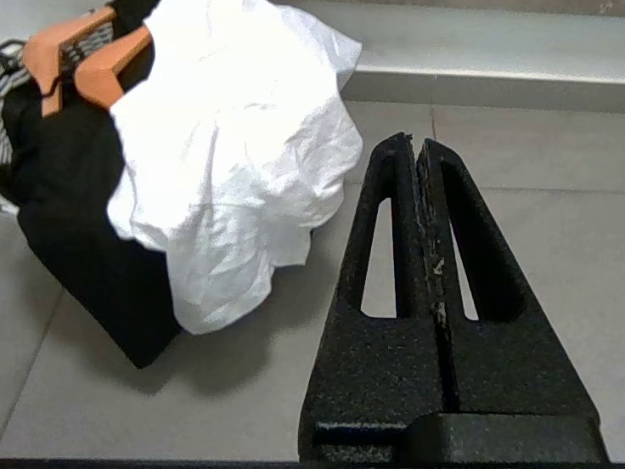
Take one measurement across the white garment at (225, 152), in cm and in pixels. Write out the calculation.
True size ≈ 25.0 cm
Edges: (134, 86), (323, 223)
Size in pixels = √((323 - 134)² + (223 - 86)²) = 233 px
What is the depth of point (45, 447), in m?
0.666
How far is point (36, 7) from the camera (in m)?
1.011
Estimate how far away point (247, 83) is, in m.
0.555
